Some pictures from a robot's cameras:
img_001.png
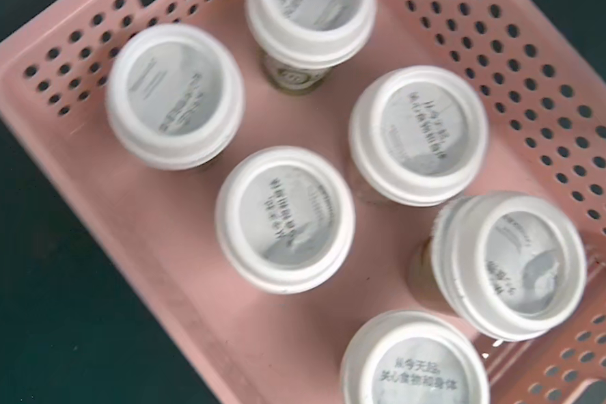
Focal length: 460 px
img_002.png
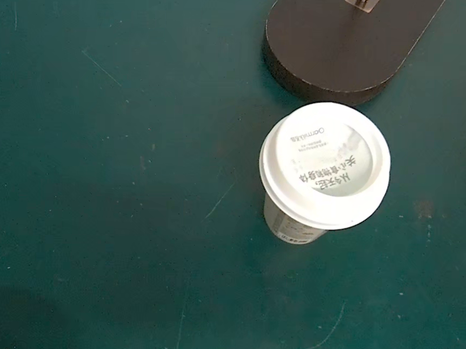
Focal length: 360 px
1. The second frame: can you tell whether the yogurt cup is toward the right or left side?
right
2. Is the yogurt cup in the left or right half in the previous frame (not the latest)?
left
